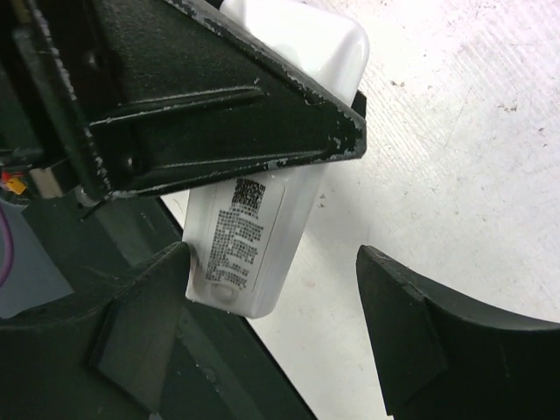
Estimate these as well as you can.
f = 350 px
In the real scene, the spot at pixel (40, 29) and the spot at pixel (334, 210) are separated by 0.226 metres, point to point.
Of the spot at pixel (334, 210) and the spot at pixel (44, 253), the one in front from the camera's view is the spot at pixel (334, 210).
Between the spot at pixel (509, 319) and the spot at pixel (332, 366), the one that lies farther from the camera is the spot at pixel (332, 366).
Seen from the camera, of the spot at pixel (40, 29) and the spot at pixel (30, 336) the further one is the spot at pixel (40, 29).
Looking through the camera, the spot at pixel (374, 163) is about 0.267 metres away.
